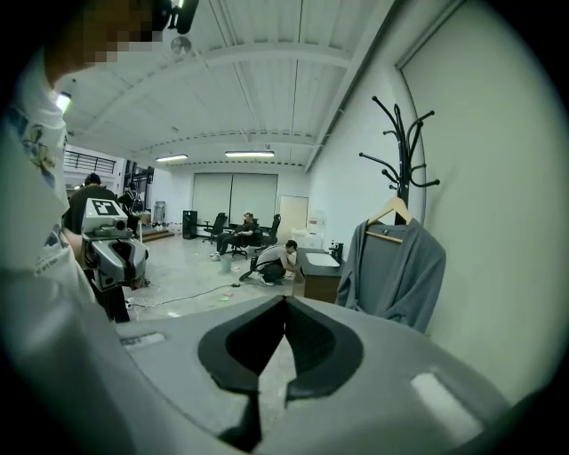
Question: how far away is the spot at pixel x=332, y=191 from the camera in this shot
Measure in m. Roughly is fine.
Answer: I'd estimate 1.92 m.

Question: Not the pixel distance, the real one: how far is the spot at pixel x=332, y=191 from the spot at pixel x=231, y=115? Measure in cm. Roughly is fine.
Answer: Estimated: 223 cm.

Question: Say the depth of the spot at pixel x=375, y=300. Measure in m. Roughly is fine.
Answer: The depth is 0.41 m.

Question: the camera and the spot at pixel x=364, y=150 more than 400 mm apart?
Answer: yep

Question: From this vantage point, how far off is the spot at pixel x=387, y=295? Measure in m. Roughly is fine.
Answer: Its depth is about 0.36 m.

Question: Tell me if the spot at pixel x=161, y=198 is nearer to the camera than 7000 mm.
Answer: yep

